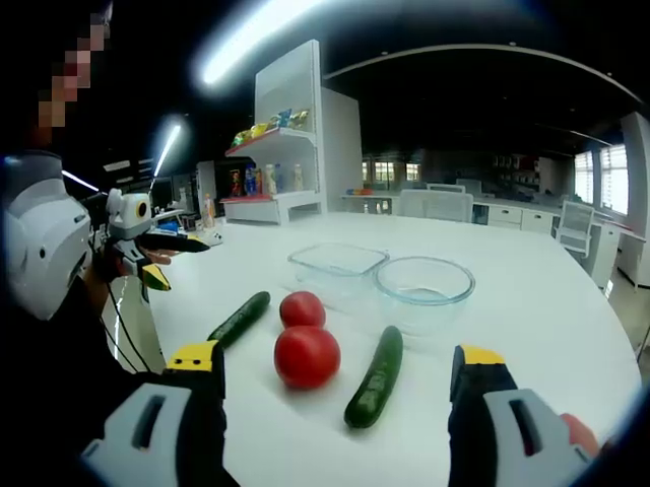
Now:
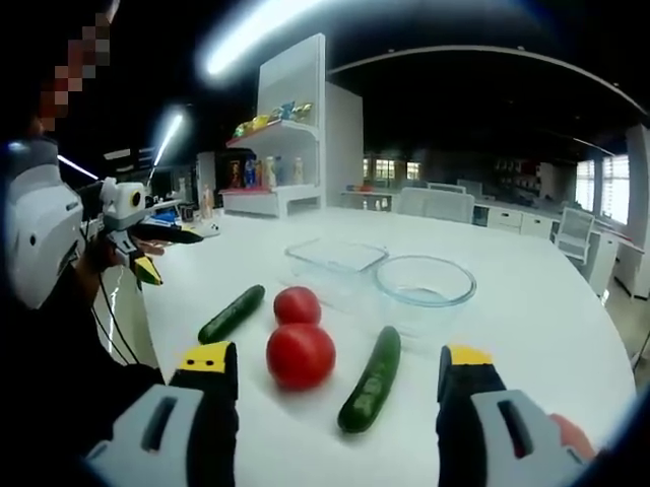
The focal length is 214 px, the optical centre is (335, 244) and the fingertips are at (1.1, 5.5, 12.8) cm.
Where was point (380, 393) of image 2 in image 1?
[383, 389]
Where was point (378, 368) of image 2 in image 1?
[381, 366]
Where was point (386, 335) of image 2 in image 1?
[388, 334]
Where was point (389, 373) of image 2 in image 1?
[392, 371]
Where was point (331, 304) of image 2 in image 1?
[334, 307]
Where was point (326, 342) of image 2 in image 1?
[331, 343]
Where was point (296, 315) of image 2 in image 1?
[300, 318]
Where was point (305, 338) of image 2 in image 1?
[310, 340]
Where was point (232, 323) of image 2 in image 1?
[239, 328]
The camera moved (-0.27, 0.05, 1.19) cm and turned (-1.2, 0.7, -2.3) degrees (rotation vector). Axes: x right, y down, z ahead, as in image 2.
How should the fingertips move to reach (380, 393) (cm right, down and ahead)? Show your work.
Match in image 1: (383, 389)
Lens distortion: too large to triangulate
Depth by eye ≈ 16.0 cm
Right of the camera ≈ 4.1 cm
Down from the camera ≈ 13.8 cm
Offset = (right, down, depth) − fingertips = (4.1, 13.8, 16.0) − (1.1, 5.5, 12.8) = (3.0, 8.3, 3.2) cm
If I closed now, would that point be between the fingertips? no
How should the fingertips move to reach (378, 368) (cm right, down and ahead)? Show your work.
Match in image 1: (381, 366)
Lens distortion: too large to triangulate
Depth by eye ≈ 18.8 cm
Right of the camera ≈ 4.3 cm
Down from the camera ≈ 12.7 cm
Offset = (right, down, depth) − fingertips = (4.3, 12.7, 18.8) − (1.1, 5.5, 12.8) = (3.2, 7.2, 6.0) cm
If I closed now, would that point be between the fingertips? no
